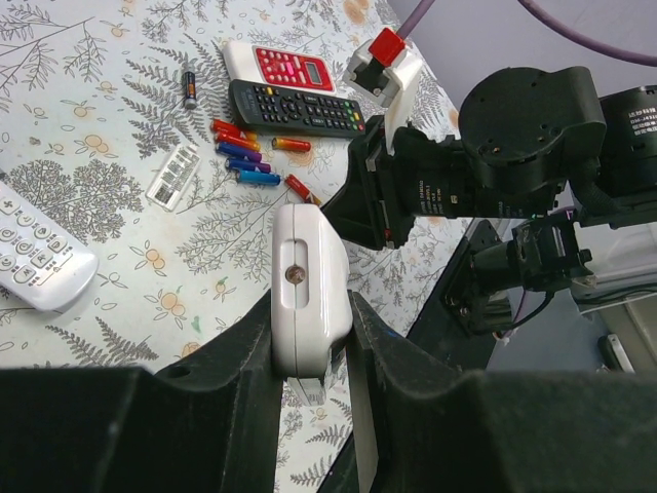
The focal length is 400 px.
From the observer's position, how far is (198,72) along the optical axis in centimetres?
37.4

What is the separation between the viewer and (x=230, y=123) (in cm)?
37.9

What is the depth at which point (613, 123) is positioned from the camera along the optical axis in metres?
0.26

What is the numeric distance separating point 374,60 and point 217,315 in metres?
0.22

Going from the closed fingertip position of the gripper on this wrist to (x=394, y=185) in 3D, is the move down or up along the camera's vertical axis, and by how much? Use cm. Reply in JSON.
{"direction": "up", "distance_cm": 6.7}

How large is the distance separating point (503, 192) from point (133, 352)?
266 millimetres

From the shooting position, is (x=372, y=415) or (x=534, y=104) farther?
(x=534, y=104)

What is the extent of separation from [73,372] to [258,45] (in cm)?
43.6

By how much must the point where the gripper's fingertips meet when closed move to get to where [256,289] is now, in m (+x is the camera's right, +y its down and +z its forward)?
(-0.054, 0.015, 0.198)

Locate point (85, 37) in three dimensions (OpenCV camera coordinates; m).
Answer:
(-0.187, -0.169, 0.316)

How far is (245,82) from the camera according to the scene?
1.223 feet

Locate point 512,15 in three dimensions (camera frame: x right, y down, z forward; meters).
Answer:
(0.293, -0.356, 0.605)

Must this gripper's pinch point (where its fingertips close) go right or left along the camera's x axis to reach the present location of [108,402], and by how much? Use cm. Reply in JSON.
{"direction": "left", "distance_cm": 1.6}

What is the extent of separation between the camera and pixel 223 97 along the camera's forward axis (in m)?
0.38

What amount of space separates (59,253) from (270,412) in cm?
20.8

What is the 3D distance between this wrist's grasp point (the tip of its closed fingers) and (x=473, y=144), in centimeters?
13.9

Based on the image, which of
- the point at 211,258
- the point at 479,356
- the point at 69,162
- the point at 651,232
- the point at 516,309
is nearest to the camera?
the point at 69,162

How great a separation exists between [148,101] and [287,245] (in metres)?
0.29

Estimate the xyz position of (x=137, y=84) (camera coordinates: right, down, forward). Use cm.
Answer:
(-15.3, -13.7, 33.2)

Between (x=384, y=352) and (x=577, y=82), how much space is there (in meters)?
0.20

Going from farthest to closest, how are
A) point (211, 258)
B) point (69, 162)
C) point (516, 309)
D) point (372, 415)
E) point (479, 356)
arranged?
point (516, 309) → point (479, 356) → point (211, 258) → point (69, 162) → point (372, 415)

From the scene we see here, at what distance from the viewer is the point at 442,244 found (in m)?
0.54

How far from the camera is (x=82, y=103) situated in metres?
0.30

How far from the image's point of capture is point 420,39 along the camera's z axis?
69.2 centimetres

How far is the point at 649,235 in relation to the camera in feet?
1.37

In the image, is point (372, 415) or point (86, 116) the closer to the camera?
point (372, 415)

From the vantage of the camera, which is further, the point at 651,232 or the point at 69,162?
the point at 651,232
